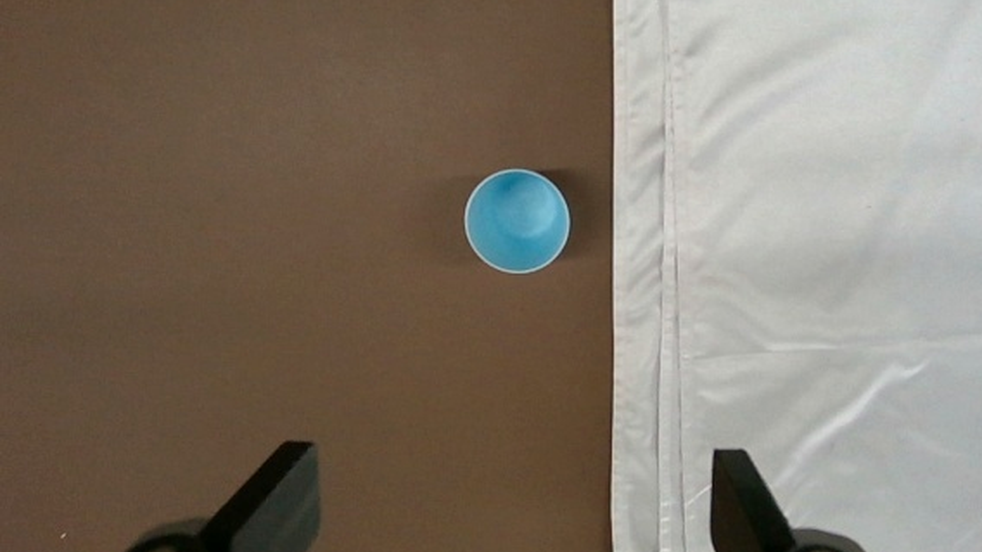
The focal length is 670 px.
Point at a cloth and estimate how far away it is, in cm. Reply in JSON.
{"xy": [861, 101], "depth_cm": 54.5}
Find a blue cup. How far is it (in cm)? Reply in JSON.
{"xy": [516, 213], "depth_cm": 56.3}
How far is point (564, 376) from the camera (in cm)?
58.9
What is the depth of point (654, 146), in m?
0.557
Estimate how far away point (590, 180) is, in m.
0.564
